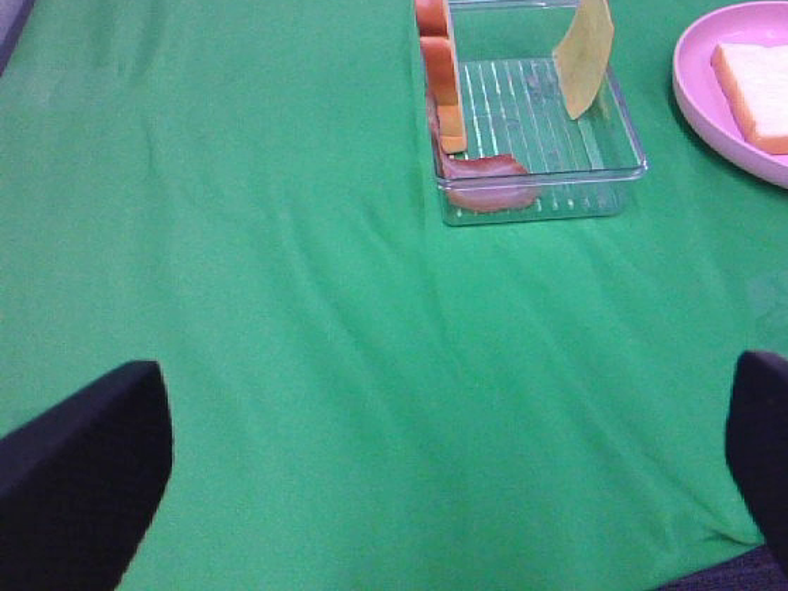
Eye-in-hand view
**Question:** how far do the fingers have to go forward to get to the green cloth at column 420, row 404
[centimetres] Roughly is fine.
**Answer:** 22 cm

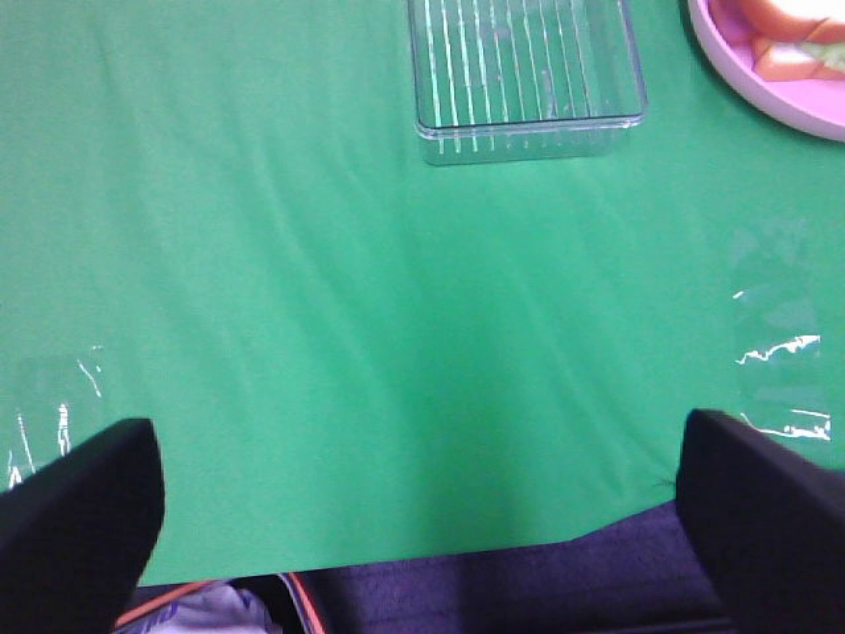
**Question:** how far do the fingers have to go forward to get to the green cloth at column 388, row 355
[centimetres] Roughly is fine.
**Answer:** 23 cm

